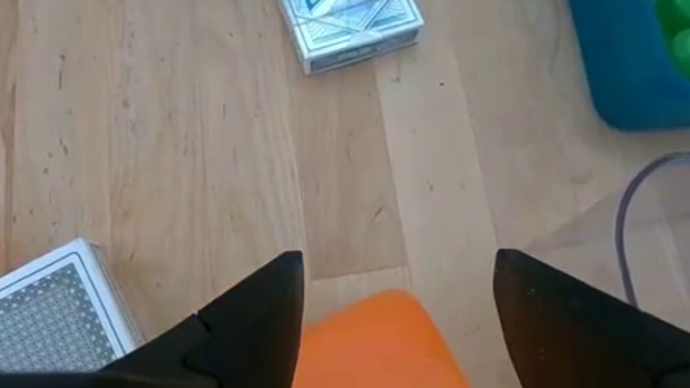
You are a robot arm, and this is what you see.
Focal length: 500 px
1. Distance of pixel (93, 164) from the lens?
247 millimeters
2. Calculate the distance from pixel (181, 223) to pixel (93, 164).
54 millimeters
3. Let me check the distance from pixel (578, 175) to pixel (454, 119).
71 millimeters
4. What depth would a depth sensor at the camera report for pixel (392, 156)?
257 millimeters
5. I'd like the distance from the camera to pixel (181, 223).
242 millimeters
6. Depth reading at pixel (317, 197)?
249 millimeters
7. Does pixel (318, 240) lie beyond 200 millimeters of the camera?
Yep
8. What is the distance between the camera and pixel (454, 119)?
264 millimeters
